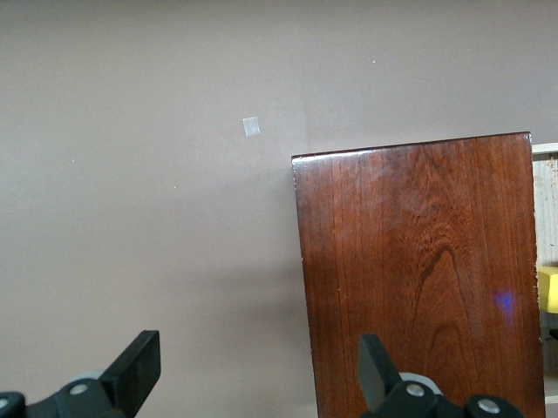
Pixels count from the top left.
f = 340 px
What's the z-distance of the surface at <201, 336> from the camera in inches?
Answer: Around 23.7 inches.
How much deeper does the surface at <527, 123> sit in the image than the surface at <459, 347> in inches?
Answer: Around 7.2 inches.
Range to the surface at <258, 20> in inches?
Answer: Around 22.0 inches.
